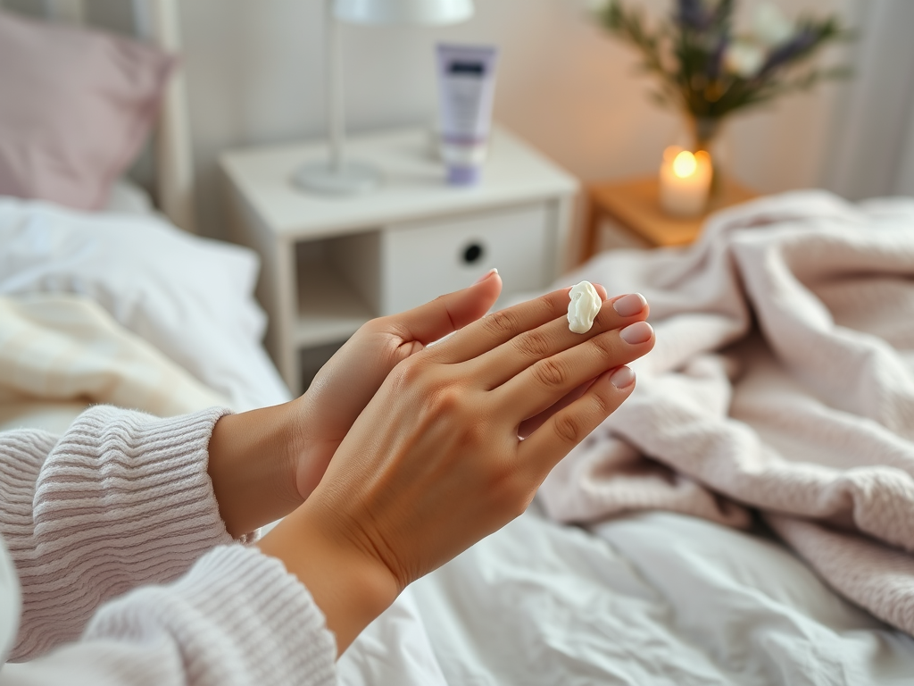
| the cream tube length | 0.16m |
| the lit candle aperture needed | 0.06m |
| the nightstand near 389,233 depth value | 1.59m |
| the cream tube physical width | 0.06m |
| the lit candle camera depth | 1.76m |
